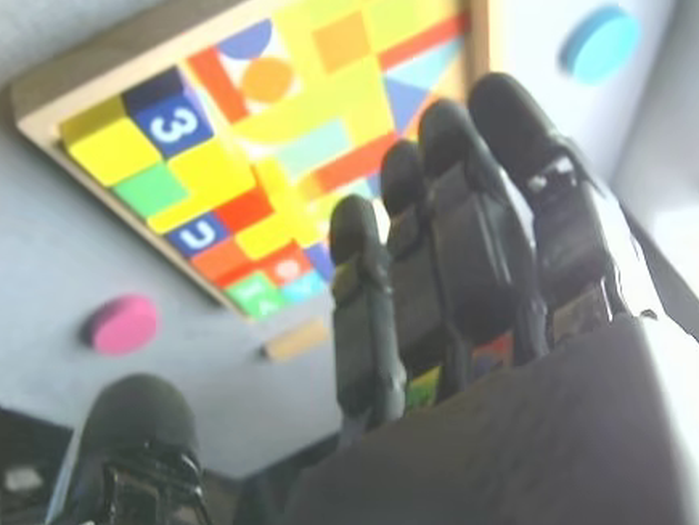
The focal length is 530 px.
What is the distance between the camera and the spot at <593, 71> (centimetres)? Digits only.
38.4
What is the distance between the camera and the spot at <130, 116> (centimetres)? Digits only.
25.0
What is the distance between the camera and the spot at <134, 77> (centimetres)? Digits only.
24.3
What is the distance between the camera and the spot at <71, 209> (centimetres)? Digits only.
31.8
What is the distance between the camera and the spot at <134, 358> (centimetres)? Digits only.
44.8
What is the distance between the camera and the spot at <261, 288> (centimetres)? Digits only.
38.7
